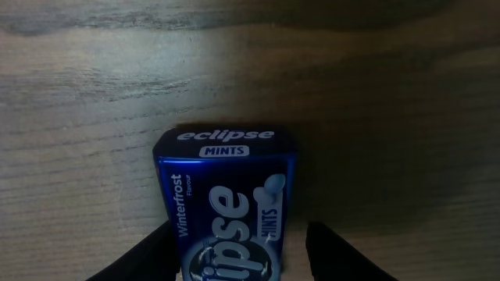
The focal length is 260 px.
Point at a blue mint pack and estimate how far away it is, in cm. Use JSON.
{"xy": [224, 164], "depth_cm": 6.6}
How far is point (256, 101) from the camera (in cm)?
8.3
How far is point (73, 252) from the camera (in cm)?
10.7
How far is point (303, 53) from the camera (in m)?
0.08
